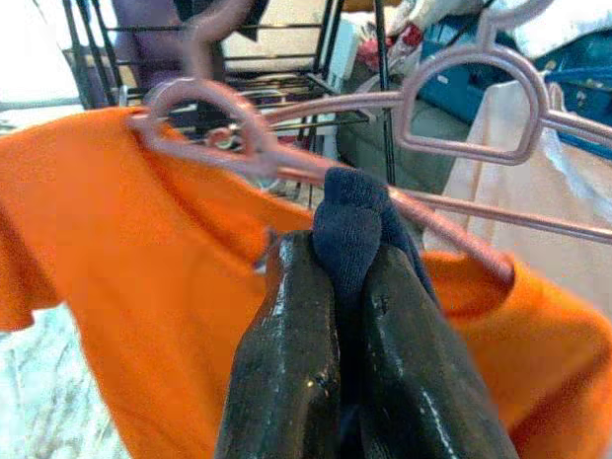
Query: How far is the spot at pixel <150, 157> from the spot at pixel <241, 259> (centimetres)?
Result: Best guess: 7 centimetres.
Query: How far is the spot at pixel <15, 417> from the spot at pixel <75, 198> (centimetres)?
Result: Best guess: 86 centimetres.
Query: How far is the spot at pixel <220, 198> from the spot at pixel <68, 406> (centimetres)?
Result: Best guess: 88 centimetres.
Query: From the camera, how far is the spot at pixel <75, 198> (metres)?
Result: About 0.22 metres.
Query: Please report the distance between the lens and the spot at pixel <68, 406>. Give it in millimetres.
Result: The camera is 839 millimetres from the spot at pixel <68, 406>.
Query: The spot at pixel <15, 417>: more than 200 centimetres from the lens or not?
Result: No.
